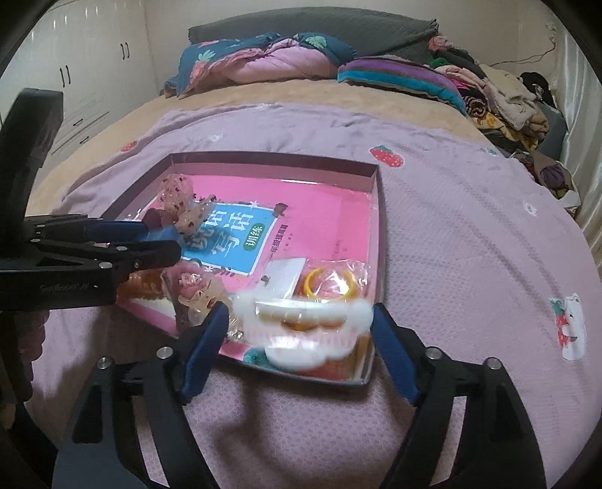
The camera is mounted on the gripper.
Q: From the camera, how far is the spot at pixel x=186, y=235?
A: Roughly 19.5 cm
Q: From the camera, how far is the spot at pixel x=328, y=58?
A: Roughly 86.7 cm
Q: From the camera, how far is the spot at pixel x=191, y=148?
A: Roughly 36.5 cm
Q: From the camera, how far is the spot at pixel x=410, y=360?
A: Roughly 6.8 cm
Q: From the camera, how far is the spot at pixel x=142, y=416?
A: Roughly 10.2 cm
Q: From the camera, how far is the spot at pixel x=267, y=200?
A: Roughly 25.6 cm
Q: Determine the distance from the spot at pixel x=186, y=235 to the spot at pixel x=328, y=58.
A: Roughly 118.5 cm
